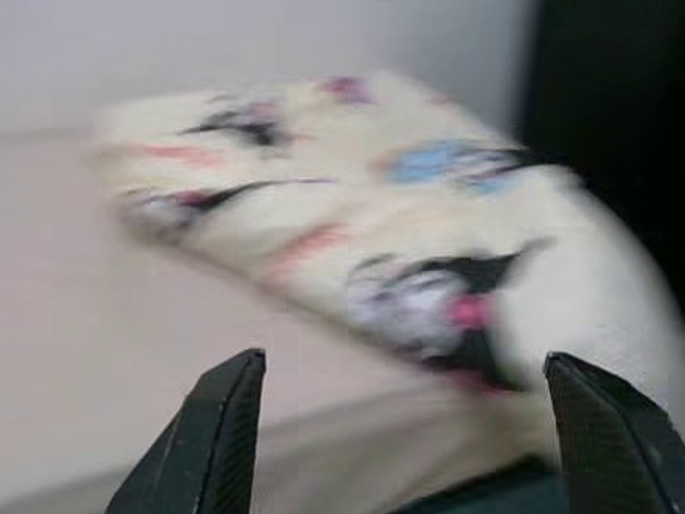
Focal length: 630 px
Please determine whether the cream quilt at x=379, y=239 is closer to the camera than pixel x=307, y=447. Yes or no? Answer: no
